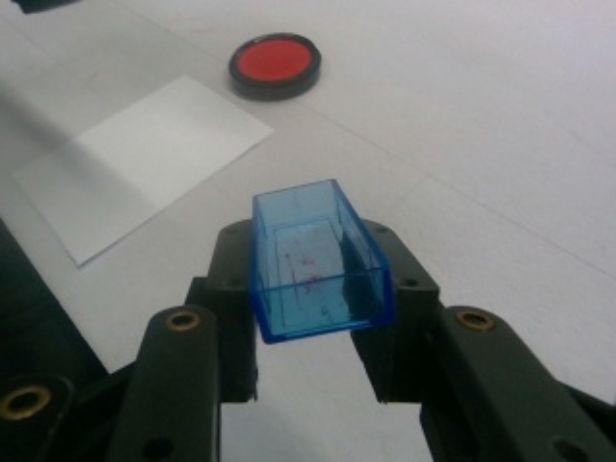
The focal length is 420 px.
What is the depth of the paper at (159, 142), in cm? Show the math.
Real size ≈ 14.7 cm
Opposite edges: (46, 220), (224, 99)
Size in pixels = √((224 - 46)² + (220 - 99)²) = 215 px
Distance from the camera = focal length × real size / size in pixels = 420 × 14.7 / 215 = 28.7 cm
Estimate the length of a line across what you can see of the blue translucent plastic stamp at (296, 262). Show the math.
Real size ≈ 2.6 cm
Opposite edges: (250, 270), (379, 248)
Size in pixels = √((379 - 250)² + (270 - 248)²) = 131 px
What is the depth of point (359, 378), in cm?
18.2
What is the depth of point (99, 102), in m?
0.321
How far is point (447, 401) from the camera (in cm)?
6.8
